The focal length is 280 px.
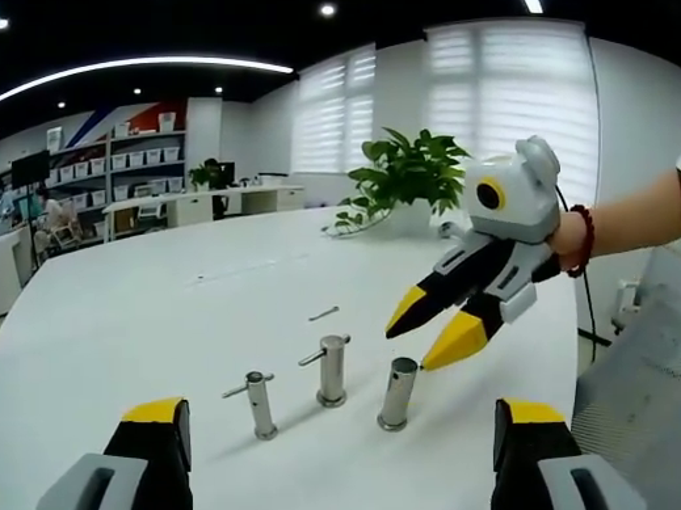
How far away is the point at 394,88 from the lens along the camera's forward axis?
2678 mm

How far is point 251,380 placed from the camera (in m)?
0.160

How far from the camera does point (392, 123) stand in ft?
9.147

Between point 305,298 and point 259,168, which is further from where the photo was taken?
point 259,168

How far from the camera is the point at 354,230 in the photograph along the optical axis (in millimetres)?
893

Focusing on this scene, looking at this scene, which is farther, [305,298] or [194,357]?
[305,298]

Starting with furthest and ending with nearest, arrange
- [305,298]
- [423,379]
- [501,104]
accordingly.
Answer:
[501,104] > [305,298] > [423,379]

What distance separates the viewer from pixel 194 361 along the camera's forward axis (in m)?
0.254

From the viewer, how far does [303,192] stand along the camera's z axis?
3.414m

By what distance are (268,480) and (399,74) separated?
3362 mm

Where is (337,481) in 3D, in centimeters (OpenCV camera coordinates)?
(-0.1, 15.4, 14.3)

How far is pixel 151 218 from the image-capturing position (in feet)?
12.373

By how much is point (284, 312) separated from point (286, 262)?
0.691ft

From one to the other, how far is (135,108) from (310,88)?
3268mm

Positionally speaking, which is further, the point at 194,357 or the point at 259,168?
the point at 259,168

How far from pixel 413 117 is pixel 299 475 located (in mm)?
3025

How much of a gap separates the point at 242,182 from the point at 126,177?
7.767 ft

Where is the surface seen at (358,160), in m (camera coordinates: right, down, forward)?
(0.224, -1.160, 3.260)

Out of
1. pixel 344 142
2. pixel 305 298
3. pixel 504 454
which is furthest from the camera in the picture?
pixel 344 142

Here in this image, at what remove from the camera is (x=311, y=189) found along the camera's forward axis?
396.8 centimetres

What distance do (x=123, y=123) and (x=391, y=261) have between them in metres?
5.300

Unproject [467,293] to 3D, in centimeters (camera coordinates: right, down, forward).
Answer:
(10.7, 3.0, 21.5)

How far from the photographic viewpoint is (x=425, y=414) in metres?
0.205
